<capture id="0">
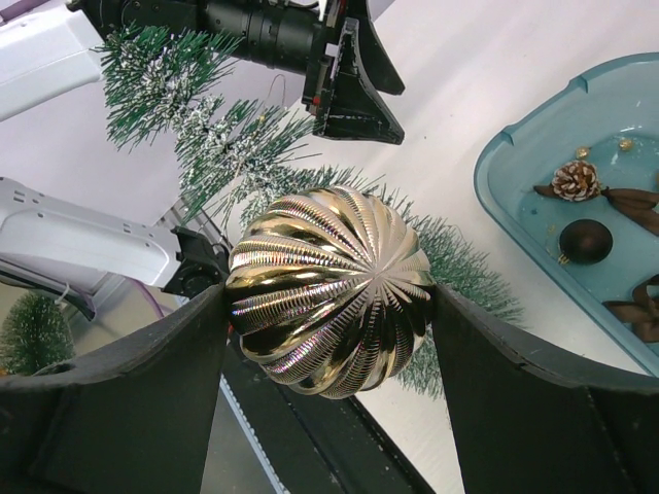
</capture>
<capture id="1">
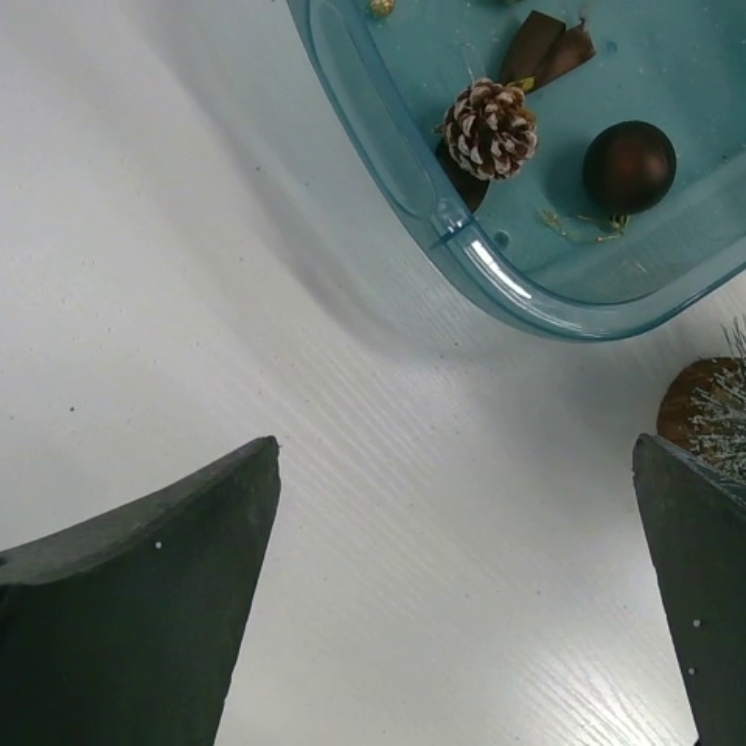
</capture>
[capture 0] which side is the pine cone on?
right
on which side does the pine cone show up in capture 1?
right
